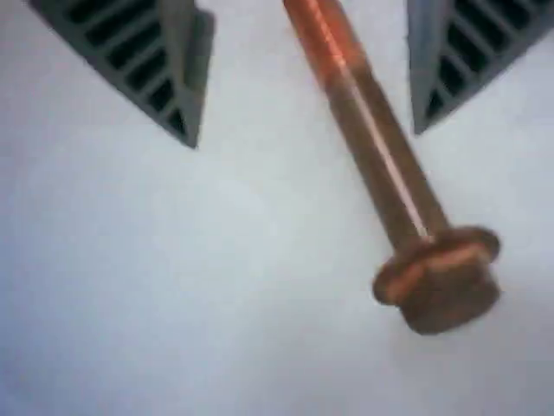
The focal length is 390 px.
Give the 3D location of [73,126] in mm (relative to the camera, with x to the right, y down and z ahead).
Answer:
(-66, -26, 134)

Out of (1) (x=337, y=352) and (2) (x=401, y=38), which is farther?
(1) (x=337, y=352)

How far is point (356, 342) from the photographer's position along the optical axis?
0.579 ft

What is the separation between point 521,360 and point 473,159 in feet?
0.353

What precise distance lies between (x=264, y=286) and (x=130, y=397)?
8.6 centimetres

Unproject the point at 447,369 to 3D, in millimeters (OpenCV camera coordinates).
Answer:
(84, 78, 185)

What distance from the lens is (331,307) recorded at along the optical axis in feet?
0.552

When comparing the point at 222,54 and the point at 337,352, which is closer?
the point at 222,54

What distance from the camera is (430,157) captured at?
14.4 centimetres

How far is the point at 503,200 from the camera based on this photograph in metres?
0.152

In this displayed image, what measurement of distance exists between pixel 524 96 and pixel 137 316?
0.168 metres

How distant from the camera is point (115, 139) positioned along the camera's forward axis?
0.136m

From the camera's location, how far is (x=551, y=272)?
0.542 ft

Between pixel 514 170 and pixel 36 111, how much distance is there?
0.170 meters

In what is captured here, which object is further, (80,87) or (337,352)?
(337,352)

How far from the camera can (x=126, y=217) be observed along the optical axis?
0.484ft

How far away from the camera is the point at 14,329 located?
6.50 inches
